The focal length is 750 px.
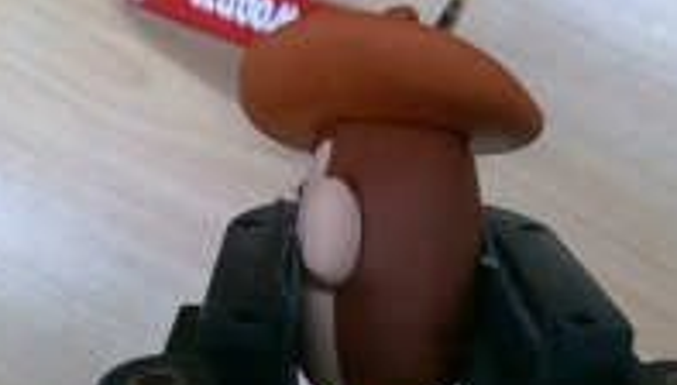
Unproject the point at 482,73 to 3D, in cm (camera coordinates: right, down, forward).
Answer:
(1.7, -1.4, 9.2)

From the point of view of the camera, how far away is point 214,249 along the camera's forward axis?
21.9 cm

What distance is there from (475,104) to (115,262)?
0.509 feet

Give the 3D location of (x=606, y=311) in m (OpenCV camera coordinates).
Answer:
(0.028, 0.012, 0.077)

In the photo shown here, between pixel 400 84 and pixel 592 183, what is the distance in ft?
0.447

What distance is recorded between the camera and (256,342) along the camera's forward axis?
0.076 meters

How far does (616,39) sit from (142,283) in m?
0.152

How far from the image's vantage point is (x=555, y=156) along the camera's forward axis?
0.212m

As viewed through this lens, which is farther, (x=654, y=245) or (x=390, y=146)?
(x=654, y=245)

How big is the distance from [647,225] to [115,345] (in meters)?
0.158

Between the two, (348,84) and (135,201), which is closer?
(348,84)

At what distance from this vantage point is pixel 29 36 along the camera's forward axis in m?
0.221

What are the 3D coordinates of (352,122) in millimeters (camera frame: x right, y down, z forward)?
(2, -9, 98)

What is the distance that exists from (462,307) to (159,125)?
0.484 ft

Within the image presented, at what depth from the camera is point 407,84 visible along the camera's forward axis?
9.1 cm

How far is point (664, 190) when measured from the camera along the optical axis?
0.210 meters

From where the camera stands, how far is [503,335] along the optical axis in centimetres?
8.6

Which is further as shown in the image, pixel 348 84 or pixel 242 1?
pixel 242 1

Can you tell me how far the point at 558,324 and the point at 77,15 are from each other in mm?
187

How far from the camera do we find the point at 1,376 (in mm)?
223

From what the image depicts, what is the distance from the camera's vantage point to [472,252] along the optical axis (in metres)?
0.094
